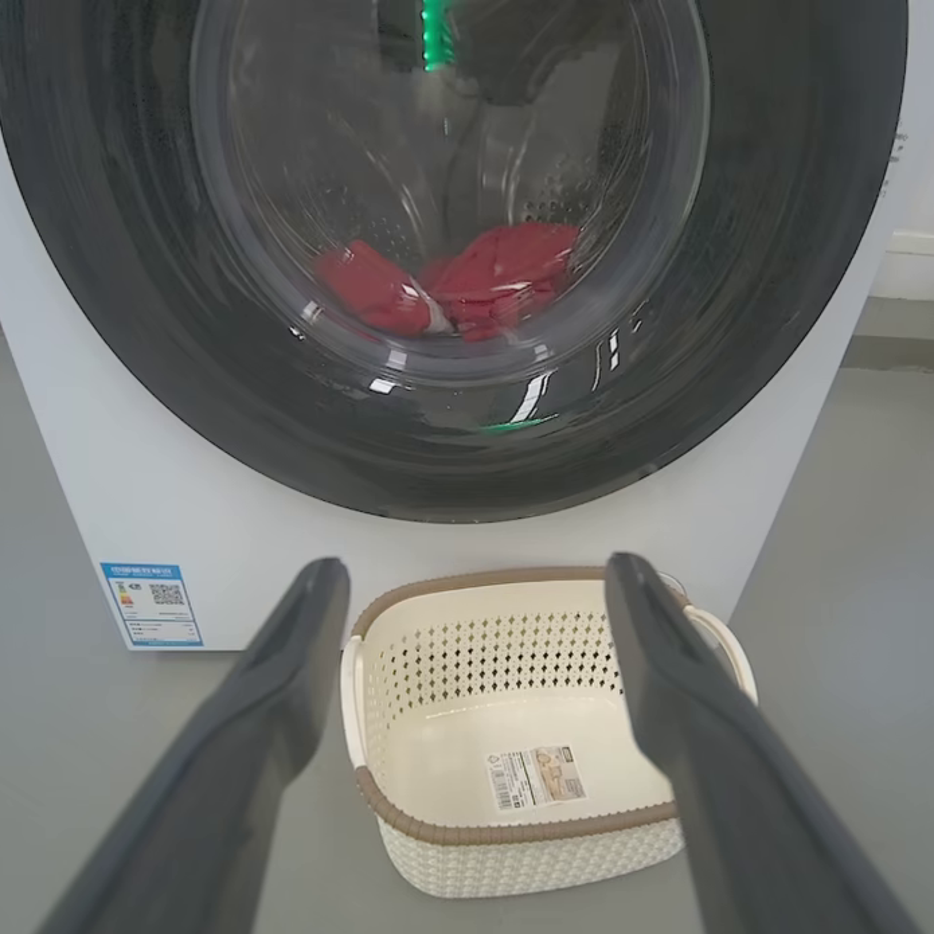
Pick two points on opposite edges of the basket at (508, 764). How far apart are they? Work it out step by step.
Actual span: about 23.7 cm
Edge pixels: (464, 576), (538, 890)
Span in pixels = sqrt((538 - 464)^2 + (890 - 576)^2) = 323 px
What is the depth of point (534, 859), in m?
0.42
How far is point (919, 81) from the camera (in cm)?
36.1
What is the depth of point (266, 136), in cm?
43.3
